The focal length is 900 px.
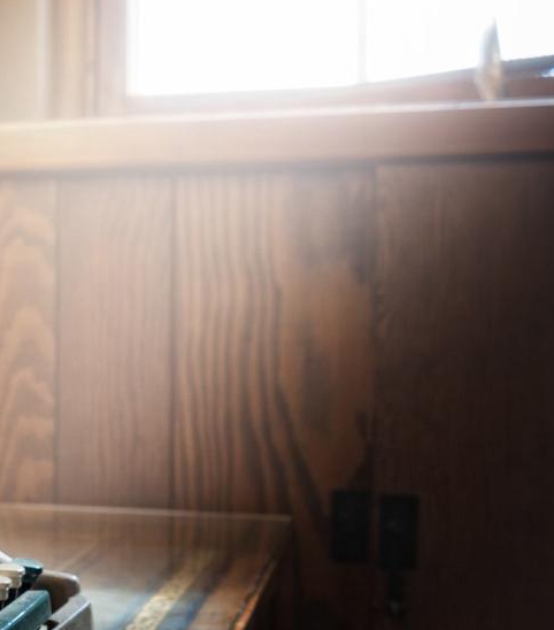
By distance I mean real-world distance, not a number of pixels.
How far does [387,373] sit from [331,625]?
1.12 feet

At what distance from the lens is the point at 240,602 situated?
82cm

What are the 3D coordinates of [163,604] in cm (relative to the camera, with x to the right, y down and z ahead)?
(-10, 26, 80)

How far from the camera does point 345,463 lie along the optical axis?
45.8 inches

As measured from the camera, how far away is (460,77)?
4.55ft

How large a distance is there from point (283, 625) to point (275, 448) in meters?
0.23

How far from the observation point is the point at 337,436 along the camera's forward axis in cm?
117

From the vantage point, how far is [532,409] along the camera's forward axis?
1.10 metres

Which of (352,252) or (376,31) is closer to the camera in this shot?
(352,252)

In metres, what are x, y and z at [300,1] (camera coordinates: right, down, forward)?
(0.04, -0.52, 1.52)

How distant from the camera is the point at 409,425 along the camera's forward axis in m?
1.12

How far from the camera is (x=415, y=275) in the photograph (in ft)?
3.71

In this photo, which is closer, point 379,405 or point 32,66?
point 379,405

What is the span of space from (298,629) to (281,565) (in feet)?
0.39

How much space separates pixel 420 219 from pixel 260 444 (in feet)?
1.18

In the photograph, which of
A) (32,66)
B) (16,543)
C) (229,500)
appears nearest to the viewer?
(16,543)

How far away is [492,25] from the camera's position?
1.25m

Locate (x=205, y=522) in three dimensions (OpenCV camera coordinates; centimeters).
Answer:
(-9, 27, 114)

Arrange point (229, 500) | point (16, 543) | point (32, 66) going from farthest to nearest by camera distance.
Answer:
point (32, 66)
point (229, 500)
point (16, 543)

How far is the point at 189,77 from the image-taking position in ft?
5.07

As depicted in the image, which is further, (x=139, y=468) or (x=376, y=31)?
(x=376, y=31)

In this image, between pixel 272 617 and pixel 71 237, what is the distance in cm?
58

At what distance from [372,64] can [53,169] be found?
1.83 feet
